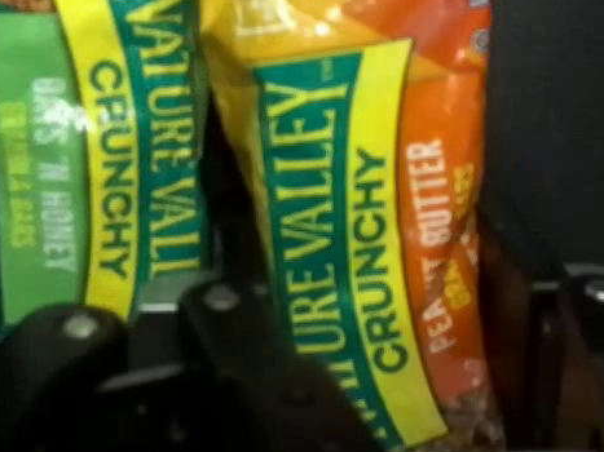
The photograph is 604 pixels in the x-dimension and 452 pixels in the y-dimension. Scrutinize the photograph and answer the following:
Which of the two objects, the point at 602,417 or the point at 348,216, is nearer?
the point at 602,417

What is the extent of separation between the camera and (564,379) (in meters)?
0.124

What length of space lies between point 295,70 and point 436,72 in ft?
0.067

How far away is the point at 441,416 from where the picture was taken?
15.1 centimetres

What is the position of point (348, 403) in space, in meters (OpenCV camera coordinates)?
(0.004, 0.018, 0.098)

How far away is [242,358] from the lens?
0.108 metres

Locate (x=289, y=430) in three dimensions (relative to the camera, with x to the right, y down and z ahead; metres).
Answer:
(-0.002, 0.020, 0.093)

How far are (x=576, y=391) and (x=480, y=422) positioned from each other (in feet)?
0.125

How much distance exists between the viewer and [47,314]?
122 millimetres

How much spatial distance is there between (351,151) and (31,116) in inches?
1.87

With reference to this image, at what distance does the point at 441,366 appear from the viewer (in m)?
0.150

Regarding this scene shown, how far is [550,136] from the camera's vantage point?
0.180 metres

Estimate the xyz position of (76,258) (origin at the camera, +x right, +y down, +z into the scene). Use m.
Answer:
(-0.035, 0.005, 0.144)

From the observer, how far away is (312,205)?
139mm

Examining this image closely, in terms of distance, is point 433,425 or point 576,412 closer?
point 576,412

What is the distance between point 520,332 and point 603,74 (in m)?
0.061

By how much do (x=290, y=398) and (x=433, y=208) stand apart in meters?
0.053

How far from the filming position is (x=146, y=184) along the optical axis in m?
0.143

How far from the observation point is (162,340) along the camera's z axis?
4.98 inches

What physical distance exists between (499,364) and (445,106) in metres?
0.042
